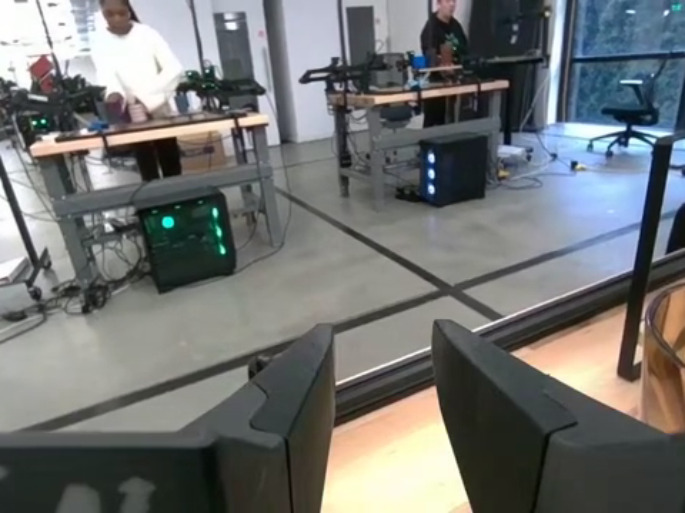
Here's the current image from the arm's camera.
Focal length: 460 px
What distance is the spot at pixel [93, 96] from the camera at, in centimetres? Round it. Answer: 259 centimetres
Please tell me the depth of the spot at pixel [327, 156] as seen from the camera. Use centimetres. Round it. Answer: 539 centimetres
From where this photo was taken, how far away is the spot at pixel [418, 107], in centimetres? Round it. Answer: 358 centimetres
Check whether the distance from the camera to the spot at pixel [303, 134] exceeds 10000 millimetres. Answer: no
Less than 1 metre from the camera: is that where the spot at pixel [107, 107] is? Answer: no
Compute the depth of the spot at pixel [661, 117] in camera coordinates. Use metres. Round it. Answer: 4.46 metres
